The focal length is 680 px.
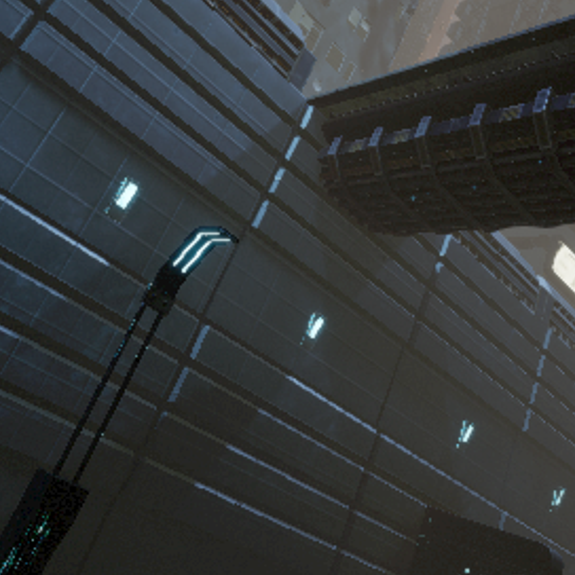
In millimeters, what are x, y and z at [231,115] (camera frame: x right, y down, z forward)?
(-1231, -3895, 14703)

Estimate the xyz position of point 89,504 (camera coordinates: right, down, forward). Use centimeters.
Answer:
(-362, 388, 1316)

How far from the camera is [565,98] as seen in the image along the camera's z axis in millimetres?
11270

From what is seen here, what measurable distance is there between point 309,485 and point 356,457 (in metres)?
1.45

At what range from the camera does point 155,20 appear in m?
13.4

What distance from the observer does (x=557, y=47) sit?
1174cm

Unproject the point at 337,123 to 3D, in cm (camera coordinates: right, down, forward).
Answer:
(121, -400, 1585)

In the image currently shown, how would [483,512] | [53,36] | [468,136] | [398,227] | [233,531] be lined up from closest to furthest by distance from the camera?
[53,36]
[468,136]
[233,531]
[398,227]
[483,512]

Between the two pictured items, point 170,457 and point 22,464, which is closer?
point 22,464

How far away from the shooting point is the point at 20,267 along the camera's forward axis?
39.9 feet

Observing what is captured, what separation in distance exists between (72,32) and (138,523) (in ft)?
31.1

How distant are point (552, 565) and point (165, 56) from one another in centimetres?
1398

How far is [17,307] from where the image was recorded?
12.0 meters

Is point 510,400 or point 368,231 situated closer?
point 368,231

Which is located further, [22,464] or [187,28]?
[187,28]

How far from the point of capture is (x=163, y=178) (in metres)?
13.9

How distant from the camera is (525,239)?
151 ft

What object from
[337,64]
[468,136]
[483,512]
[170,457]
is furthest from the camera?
[337,64]

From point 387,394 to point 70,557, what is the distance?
8.61 m

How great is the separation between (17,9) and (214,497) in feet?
33.7

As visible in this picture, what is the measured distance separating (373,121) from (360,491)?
9003 mm

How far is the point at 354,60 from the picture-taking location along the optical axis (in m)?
36.8

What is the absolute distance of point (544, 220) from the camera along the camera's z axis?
535 inches
